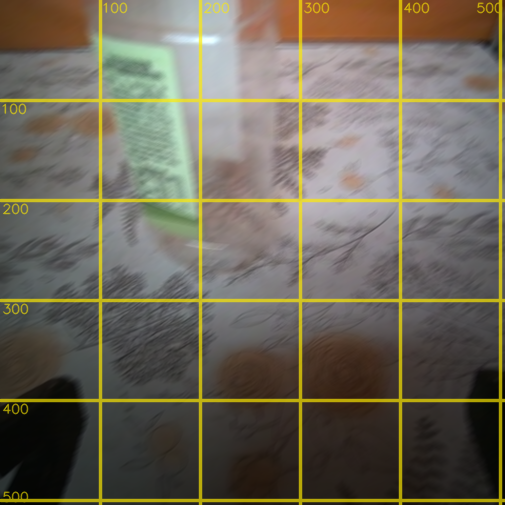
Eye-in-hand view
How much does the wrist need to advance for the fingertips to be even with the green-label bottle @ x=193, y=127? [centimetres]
approximately 8.0 cm
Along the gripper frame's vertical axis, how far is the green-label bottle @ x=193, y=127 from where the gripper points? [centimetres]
4.7 cm up
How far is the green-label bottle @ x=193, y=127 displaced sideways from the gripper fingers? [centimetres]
2.9 cm to the left
